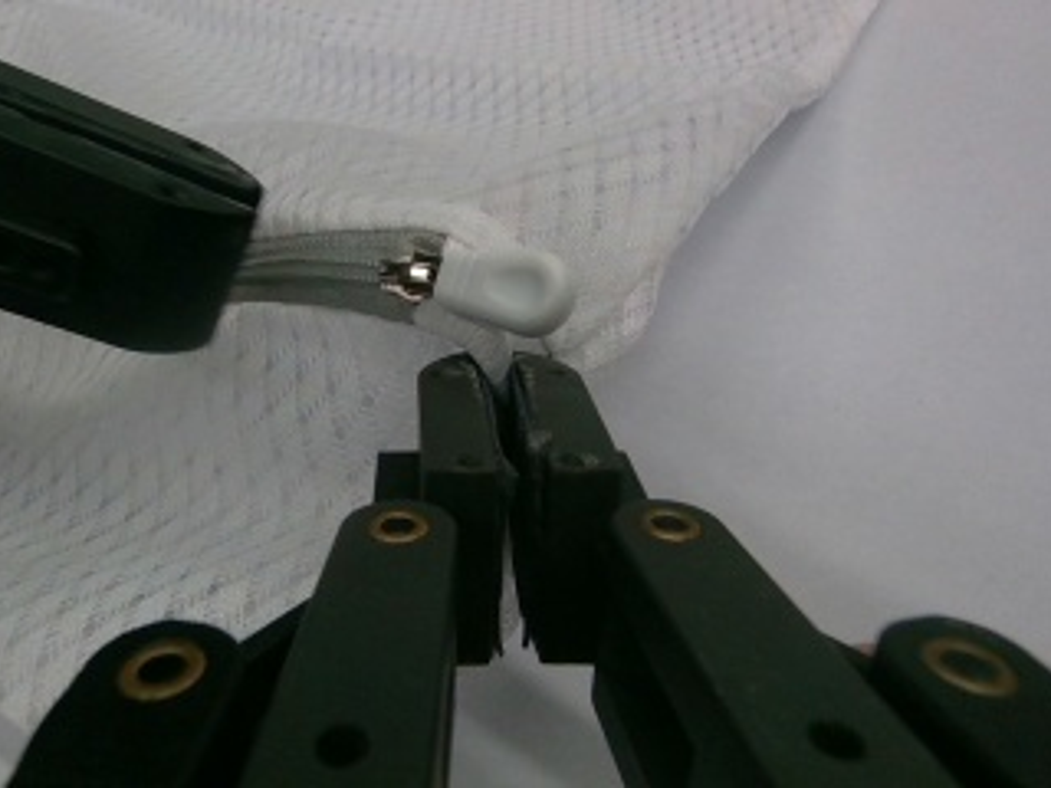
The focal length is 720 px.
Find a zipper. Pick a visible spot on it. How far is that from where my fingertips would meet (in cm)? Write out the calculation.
Where the fingertips would meet: pixel (508, 435), depth ~ 11.2 cm
Zipper: pixel (372, 270), depth ~ 10.2 cm
Forward = object depth - fingertip depth = 10.2 - 11.2 = -1.0 cm
Right of the fingertips ~ -2.0 cm
Down from the fingertips ~ -2.4 cm
Total distance = sqrt(forward**2 + right**2 + down**2) = sqrt((-1.0)**2 + (-2.0)**2 + (-2.4)**2) = 3.3 cm
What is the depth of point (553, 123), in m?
0.21
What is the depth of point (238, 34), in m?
0.26
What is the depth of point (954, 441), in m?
0.14
